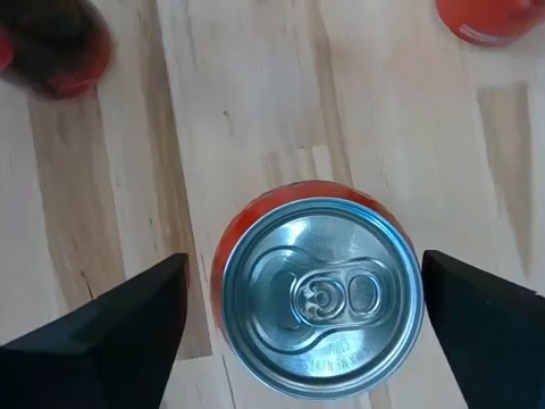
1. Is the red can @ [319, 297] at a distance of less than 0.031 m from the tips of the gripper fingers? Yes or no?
yes
